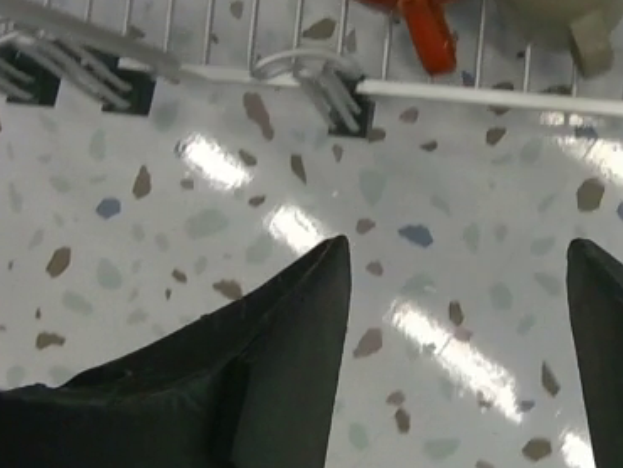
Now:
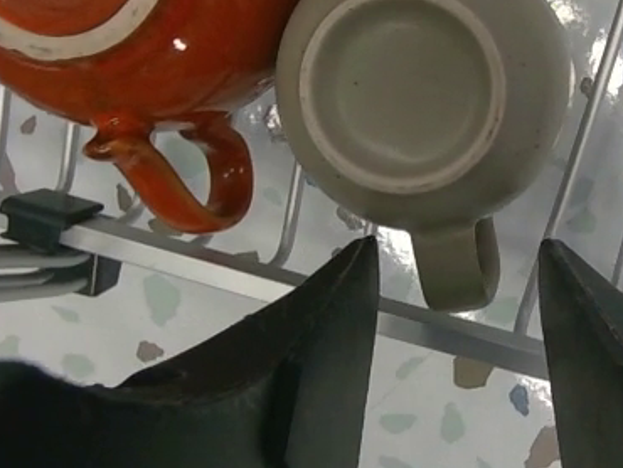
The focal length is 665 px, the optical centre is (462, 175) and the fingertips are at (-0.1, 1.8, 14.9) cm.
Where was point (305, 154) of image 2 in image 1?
out of view
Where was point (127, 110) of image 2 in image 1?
out of view
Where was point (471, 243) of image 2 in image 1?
[598, 24]
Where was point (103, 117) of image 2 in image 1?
out of view
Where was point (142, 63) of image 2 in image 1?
out of view
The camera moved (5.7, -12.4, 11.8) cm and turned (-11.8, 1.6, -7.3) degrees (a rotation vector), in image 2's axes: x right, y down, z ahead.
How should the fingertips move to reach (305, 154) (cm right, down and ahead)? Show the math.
Same point in image 1: out of view, so can't triangulate
Depth ≈ 13.3 cm
Right of the camera = (x − centre x) × depth ÷ focal length = (305 − 462) × 13.3 ÷ 665 = -3.1 cm
Down from the camera = (y − centre y) × depth ÷ focal length = (154 − 175) × 13.3 ÷ 665 = -0.4 cm
Offset = (right, down, depth) − fingertips = (-3.1, -0.4, 13.3) − (-0.1, 1.8, 14.9) = (-3.0, -2.2, -1.6) cm
Would the fingertips close on that exact spot? no
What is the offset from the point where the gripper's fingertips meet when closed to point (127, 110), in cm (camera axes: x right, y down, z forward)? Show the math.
Same point in image 1: out of view, so can't triangulate
Depth ≈ 13.8 cm
Right of the camera = (x − centre x) × depth ÷ focal length = (127 − 462) × 13.8 ÷ 665 = -7.0 cm
Down from the camera = (y − centre y) × depth ÷ focal length = (110 − 175) × 13.8 ÷ 665 = -1.3 cm
Offset = (right, down, depth) − fingertips = (-7.0, -1.3, 13.8) − (-0.1, 1.8, 14.9) = (-6.9, -3.1, -1.1) cm
Would the fingertips close on that exact spot? no
